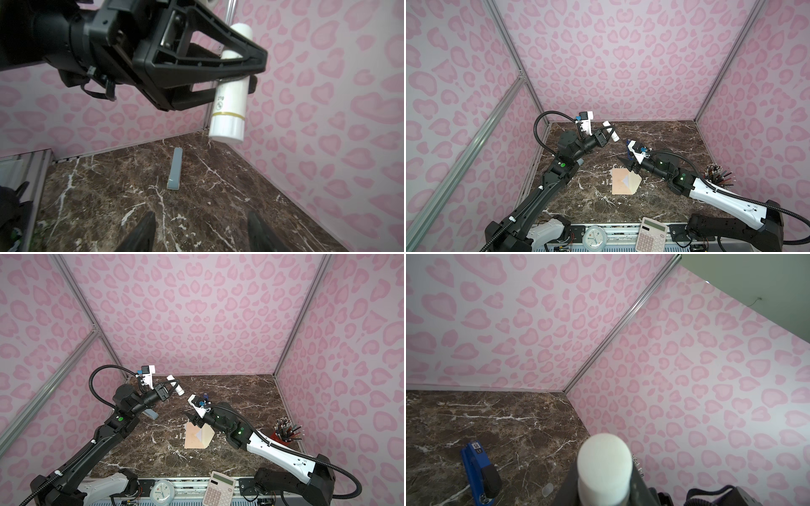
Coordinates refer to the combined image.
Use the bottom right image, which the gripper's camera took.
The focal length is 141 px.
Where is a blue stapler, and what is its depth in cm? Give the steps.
Position in the image: (476, 470)
Edge pixels: (467, 477), (496, 469)
Apparent size = sqrt((496 - 467)^2 + (477 - 469)^2) = 30 px
True size: about 7.1 cm
Distance = focal length * true size / apparent size = 141 * 7.1 / 30 = 33.4 cm
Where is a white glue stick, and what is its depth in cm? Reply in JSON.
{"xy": [603, 464], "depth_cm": 6.0}
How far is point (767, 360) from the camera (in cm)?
56.4
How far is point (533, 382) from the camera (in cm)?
72.4
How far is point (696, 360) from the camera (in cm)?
66.6
